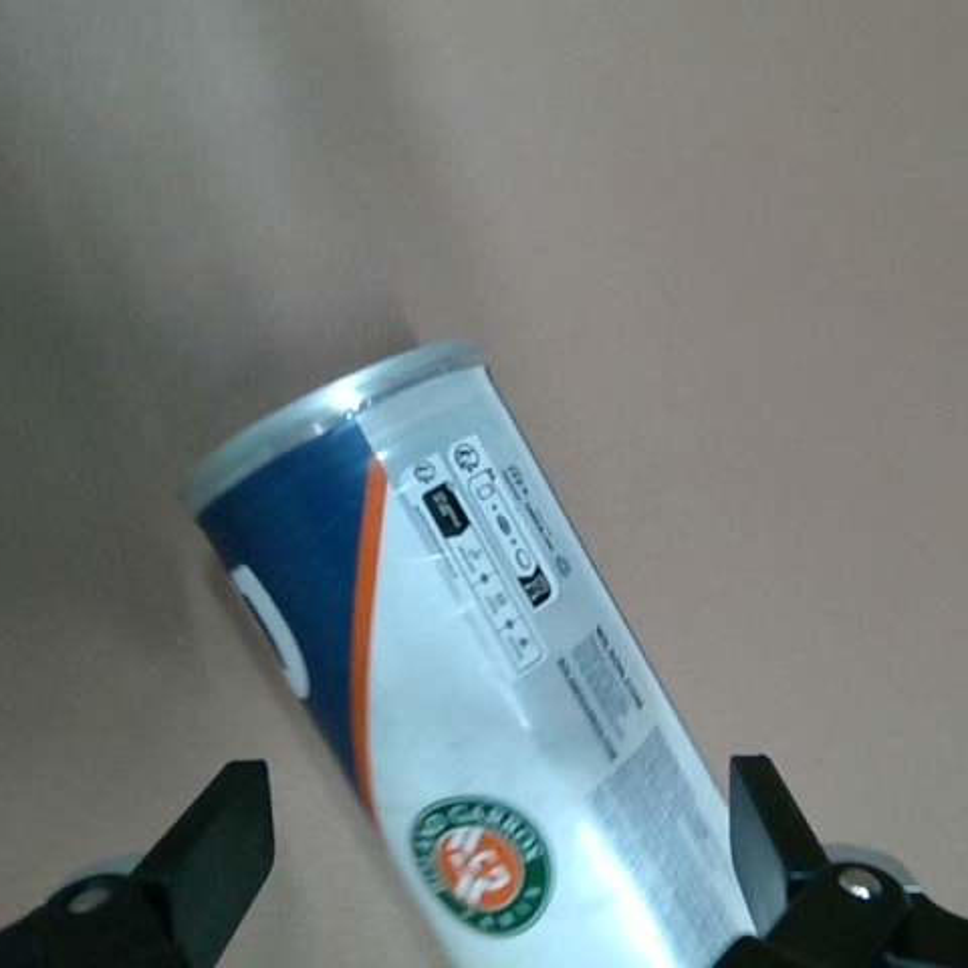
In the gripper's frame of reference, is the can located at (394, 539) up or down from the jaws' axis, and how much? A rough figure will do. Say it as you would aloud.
Five centimetres up
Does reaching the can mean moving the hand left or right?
Left
